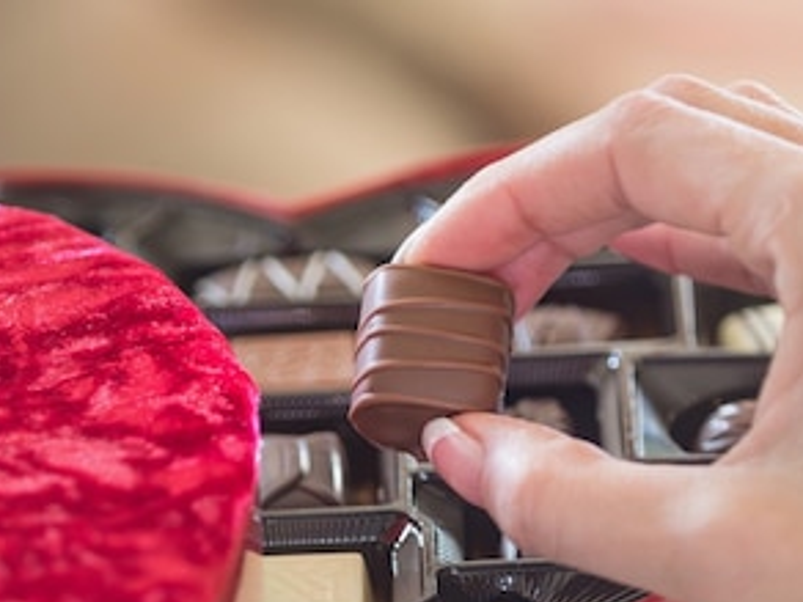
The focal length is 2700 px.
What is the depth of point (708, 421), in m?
0.545
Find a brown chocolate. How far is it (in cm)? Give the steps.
Location: (427, 350)
Opposite edges: (372, 441), (477, 276)
Apparent size = √((477 - 372)² + (441 - 276)²) = 196 px
Real size ≈ 3.3 cm
Depth = focal length · real size / apparent size = 2700 · 3.3 / 196 = 45.5 cm
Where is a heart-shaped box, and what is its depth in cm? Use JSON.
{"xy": [419, 523], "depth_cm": 50.7}
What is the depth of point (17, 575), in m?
0.408
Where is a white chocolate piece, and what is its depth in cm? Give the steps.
Location: (303, 595)
Opposite edges: (237, 597), (372, 592)
Apparent size = √((372 - 237)² + (597 - 592)²) = 135 px
Real size ≈ 2.4 cm
Depth = focal length · real size / apparent size = 2700 · 2.4 / 135 = 48.0 cm
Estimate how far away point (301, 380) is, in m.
0.570
